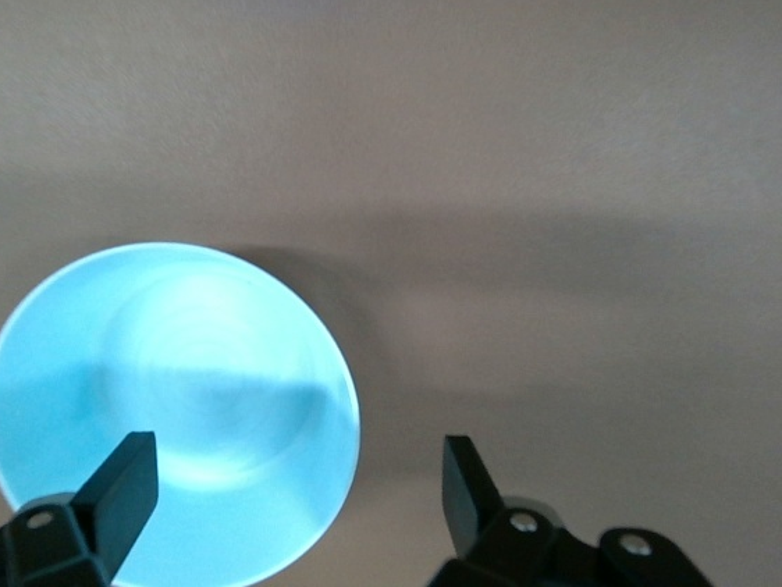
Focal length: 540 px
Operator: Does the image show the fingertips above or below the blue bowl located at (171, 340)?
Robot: below
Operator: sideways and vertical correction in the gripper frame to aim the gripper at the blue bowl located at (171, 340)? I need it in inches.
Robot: 2.1 in to the left / 0.9 in up
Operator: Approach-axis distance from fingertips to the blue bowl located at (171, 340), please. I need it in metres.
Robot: 0.047 m
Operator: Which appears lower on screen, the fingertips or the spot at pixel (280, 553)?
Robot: the spot at pixel (280, 553)
